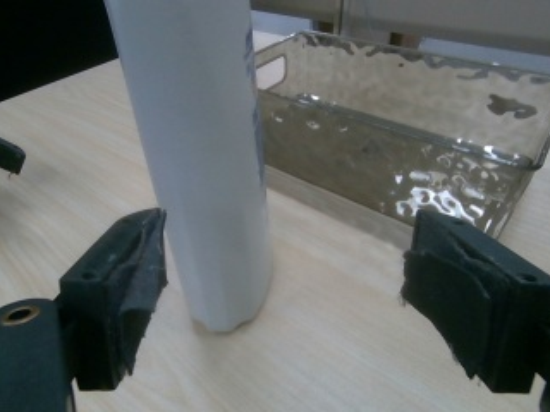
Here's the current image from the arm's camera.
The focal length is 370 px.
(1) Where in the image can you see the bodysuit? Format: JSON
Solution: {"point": null}
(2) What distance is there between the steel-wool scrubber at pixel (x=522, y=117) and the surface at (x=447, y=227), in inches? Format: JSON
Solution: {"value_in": null}
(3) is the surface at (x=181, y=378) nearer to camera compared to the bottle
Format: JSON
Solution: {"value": false}
